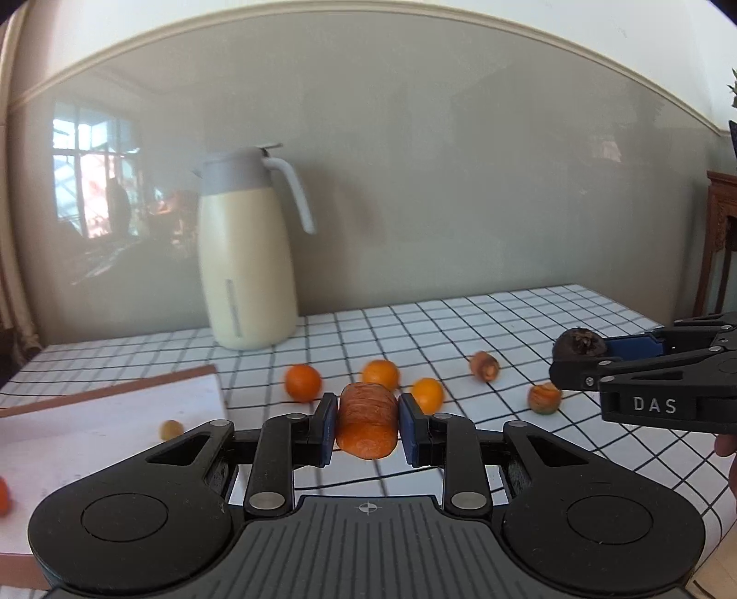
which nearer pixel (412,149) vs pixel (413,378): pixel (413,378)
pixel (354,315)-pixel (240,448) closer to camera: pixel (240,448)
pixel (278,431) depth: 9.1 cm
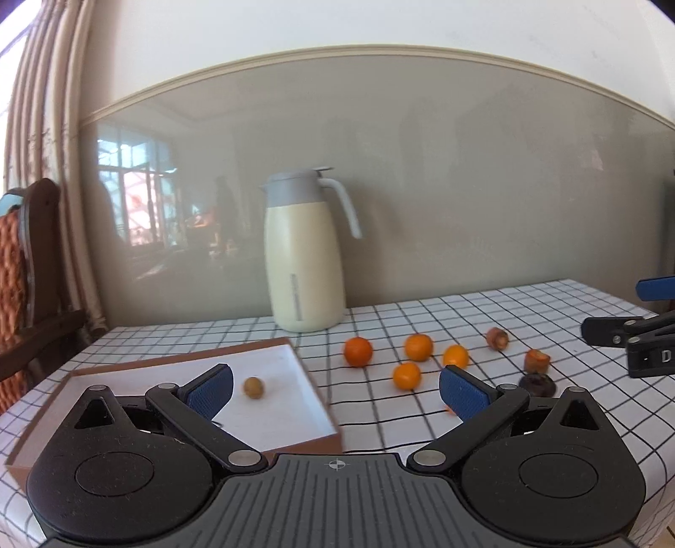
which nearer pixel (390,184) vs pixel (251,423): pixel (251,423)
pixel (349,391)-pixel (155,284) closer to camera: pixel (349,391)
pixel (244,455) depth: 6.1 cm
